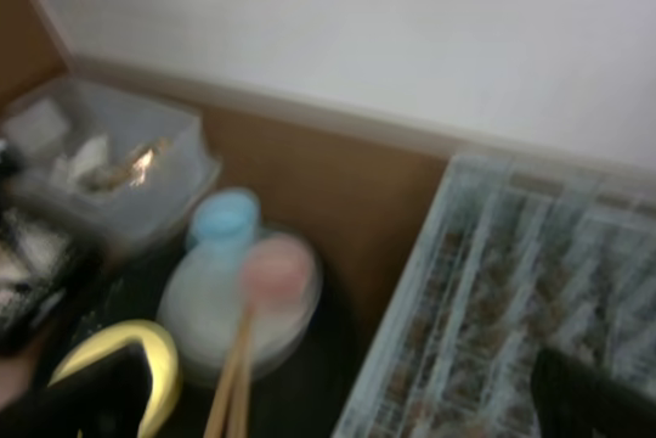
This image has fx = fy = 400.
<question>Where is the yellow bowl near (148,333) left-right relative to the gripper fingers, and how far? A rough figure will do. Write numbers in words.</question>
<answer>left: twenty centimetres</answer>
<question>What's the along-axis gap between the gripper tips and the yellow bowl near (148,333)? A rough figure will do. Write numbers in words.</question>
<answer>twenty-five centimetres</answer>
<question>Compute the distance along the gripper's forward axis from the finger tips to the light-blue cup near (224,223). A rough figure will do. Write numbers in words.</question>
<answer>thirty-six centimetres</answer>
